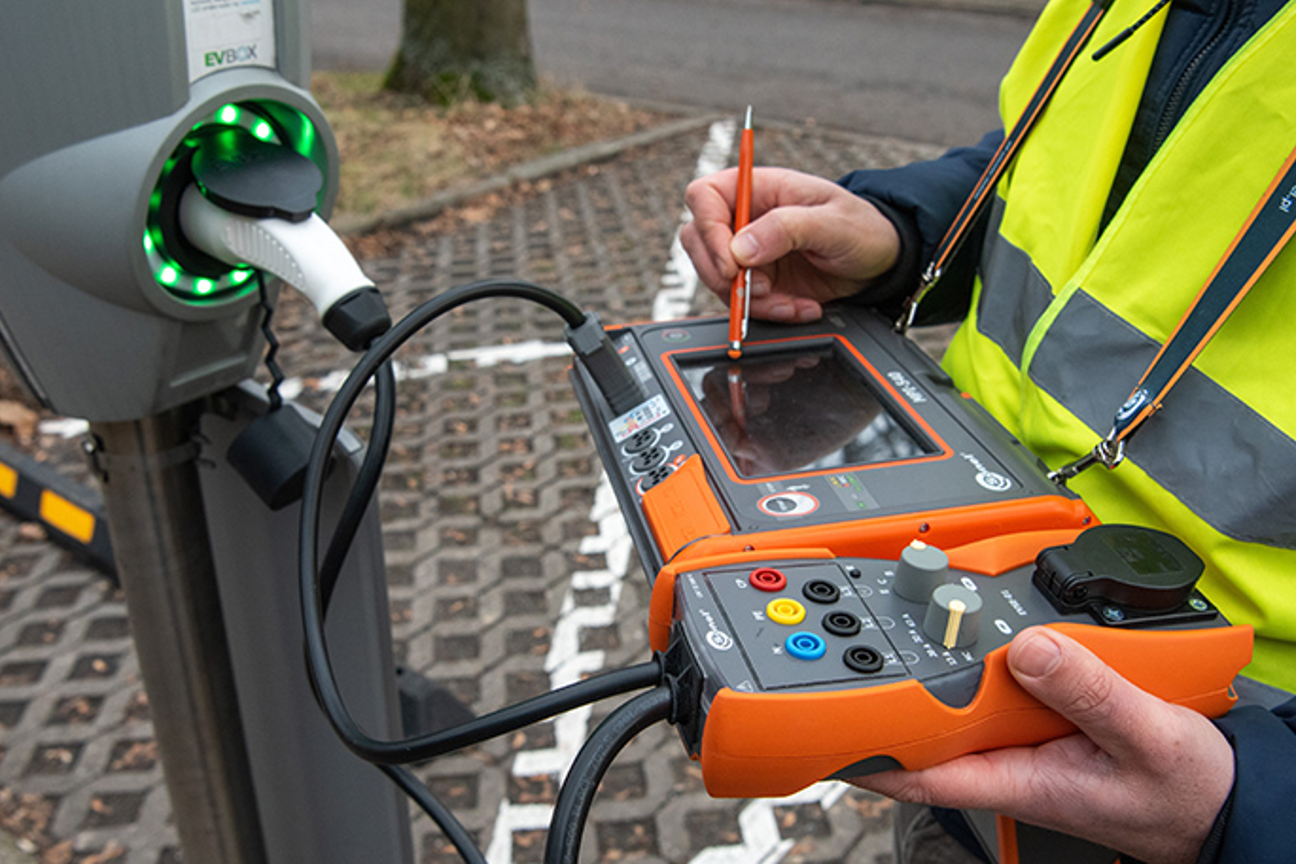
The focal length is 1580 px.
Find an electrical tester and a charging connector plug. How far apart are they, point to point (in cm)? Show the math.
Electrical tester: pixel (808, 445), depth ≈ 83.5 cm
Charging connector plug: pixel (279, 229), depth ≈ 78.4 cm
Gap across the image ≈ 29.0 cm
Depth gap = 83.5 − 78.4 = 5.1 cm
Straight-line distance = √(gap across the image² + depth gap²) = √(29.0² + 5.1²) = 29.4 cm
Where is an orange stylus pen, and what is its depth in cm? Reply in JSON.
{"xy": [738, 224], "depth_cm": 94.4}
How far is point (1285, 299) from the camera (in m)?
0.716
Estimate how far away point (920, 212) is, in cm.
98.7
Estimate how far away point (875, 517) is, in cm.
75.3
